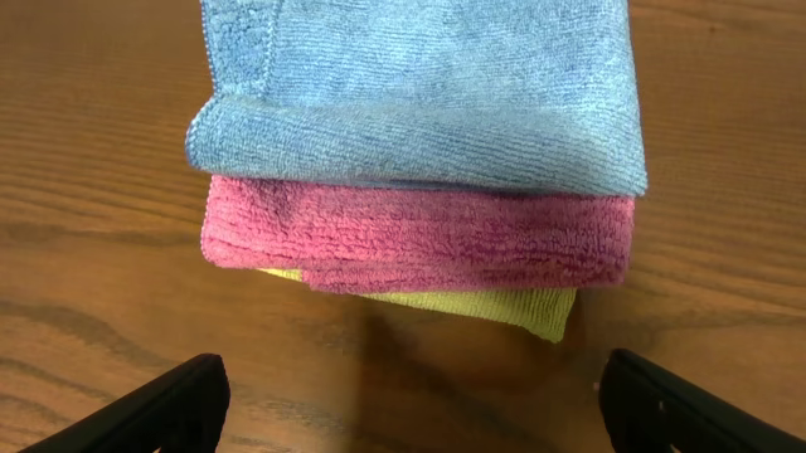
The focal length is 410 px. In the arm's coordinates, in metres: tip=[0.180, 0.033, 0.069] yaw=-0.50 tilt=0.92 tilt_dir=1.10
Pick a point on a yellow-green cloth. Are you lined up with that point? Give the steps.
Yellow-green cloth: at (505, 308)
Where the gripper would land, going straight down: (413, 398)
Gap right in the image ≈ 0.038 m
Gap up in the image ≈ 0.032 m
Image right, in the arm's axes = (cos(yaw), sin(yaw)) = (cos(-0.50), sin(-0.50)) = (0.878, -0.479)
Image up, in the arm's axes = (-sin(yaw), cos(yaw)) = (0.479, 0.878)
Move = gap right * image right + gap up * image up = 0.038 * (0.878, -0.479) + 0.032 * (0.479, 0.878) = (0.049, 0.010) m
Target = tip + move = (0.180, 0.033) + (0.049, 0.010) = (0.229, 0.043) m
Distance to move = sqrt(0.049^2 + 0.010^2) = 0.050 m
Lined up (within 0.02 m)? 0.050 >= 0.02, so no
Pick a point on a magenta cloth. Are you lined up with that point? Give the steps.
Magenta cloth: at (416, 239)
Where the gripper would land, going straight down: (413, 398)
Gap right in the image ≈ 0.002 m
Gap up in the image ≈ 0.048 m
Image right, in the arm's axes = (cos(yaw), sin(yaw)) = (cos(-0.50), sin(-0.50)) = (0.878, -0.479)
Image up, in the arm's axes = (-sin(yaw), cos(yaw)) = (0.479, 0.878)
Move = gap right * image right + gap up * image up = 0.002 * (0.878, -0.479) + 0.048 * (0.479, 0.878) = (0.025, 0.041) m
Target = tip + move = (0.180, 0.033) + (0.025, 0.041) = (0.205, 0.074) m
Distance to move = sqrt(0.025^2 + 0.041^2) = 0.048 m
Lined up (within 0.02 m)? 0.048 >= 0.02, so no
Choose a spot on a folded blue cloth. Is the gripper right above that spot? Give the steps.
Folded blue cloth: at (416, 87)
Where the gripper would land, going straight down: (413, 398)
Gap right in the image ≈ 0.003 m
Gap up in the image ≈ 0.096 m
Image right, in the arm's axes = (cos(yaw), sin(yaw)) = (cos(-0.50), sin(-0.50)) = (0.878, -0.479)
Image up, in the arm's axes = (-sin(yaw), cos(yaw)) = (0.479, 0.878)
Move = gap right * image right + gap up * image up = 0.003 * (0.878, -0.479) + 0.096 * (0.479, 0.878) = (0.049, 0.083) m
Target = tip + move = (0.180, 0.033) + (0.049, 0.083) = (0.229, 0.116) m
Distance to move = sqrt(0.049^2 + 0.083^2) = 0.096 m
Lined up (within 0.02 m)? 0.096 >= 0.02, so no
